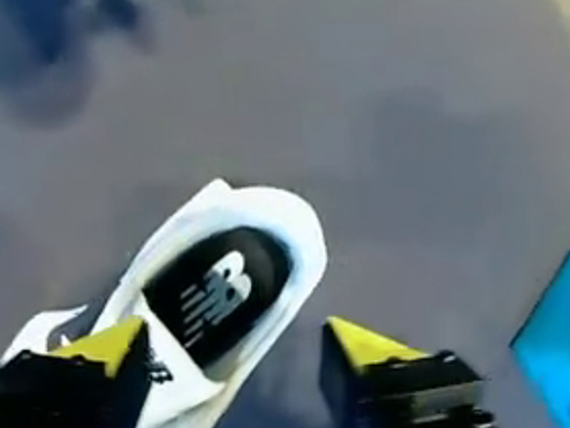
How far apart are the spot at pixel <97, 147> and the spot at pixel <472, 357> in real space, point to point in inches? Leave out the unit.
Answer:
13.5
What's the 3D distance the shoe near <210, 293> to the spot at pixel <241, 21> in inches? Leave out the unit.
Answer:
7.8
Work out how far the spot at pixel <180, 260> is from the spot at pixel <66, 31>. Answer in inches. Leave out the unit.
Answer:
7.4
